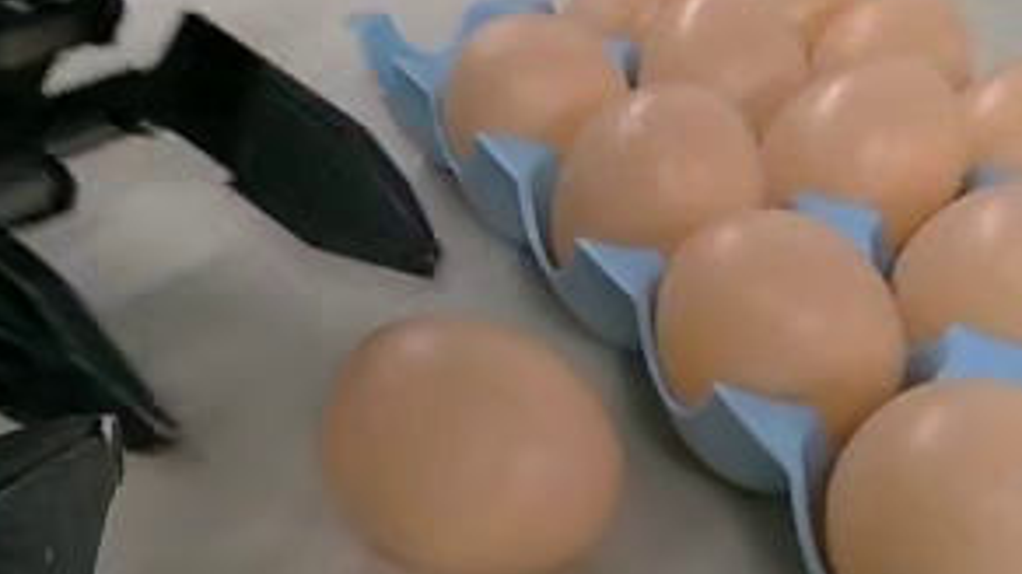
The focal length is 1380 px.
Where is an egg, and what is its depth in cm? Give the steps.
Location: (775, 306)
Edge pixels: (659, 289), (904, 346)
Size in the image = sqrt((904 - 659)^2 + (346 - 289)^2) = 252 px
True size: about 4.2 cm
Distance = focal length * true size / size in the image = 1380 * 4.2 / 252 = 23.0 cm
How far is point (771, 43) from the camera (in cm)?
32.4
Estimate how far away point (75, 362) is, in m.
0.207
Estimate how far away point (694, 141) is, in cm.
26.6
